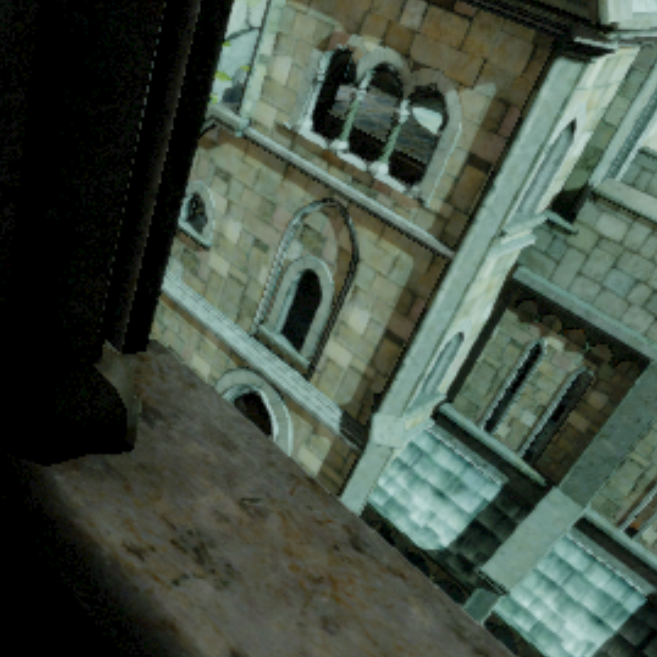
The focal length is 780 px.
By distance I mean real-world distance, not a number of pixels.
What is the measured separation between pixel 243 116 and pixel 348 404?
6390mm

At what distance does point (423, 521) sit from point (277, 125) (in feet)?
29.9

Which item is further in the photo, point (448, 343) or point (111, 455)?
point (448, 343)

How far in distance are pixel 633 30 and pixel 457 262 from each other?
4.16 meters

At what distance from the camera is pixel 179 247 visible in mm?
18709

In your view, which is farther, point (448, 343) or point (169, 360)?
point (448, 343)

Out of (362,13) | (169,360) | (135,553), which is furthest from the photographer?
(362,13)

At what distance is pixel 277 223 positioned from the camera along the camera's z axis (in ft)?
54.9

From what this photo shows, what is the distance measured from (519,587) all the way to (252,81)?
1167cm

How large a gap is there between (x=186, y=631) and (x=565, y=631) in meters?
17.2

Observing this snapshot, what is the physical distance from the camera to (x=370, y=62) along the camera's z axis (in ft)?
47.6

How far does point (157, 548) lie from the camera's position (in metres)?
1.34

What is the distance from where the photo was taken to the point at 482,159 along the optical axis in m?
13.8

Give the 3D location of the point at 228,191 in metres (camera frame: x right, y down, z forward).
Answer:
(-2.33, -3.01, 17.31)

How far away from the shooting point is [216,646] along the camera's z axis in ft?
4.01

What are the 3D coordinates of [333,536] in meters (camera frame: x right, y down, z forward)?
(0.00, 0.42, 1.62)

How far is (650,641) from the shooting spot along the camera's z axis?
16.4m

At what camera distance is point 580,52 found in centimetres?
1239

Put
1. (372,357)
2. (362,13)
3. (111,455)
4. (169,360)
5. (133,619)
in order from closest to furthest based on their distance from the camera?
1. (133,619)
2. (111,455)
3. (169,360)
4. (362,13)
5. (372,357)

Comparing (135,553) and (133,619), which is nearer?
(133,619)

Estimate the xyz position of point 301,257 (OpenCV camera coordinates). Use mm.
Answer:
(-702, -1454, 16631)

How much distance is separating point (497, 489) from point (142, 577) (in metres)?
17.3

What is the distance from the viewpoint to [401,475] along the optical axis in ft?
60.6
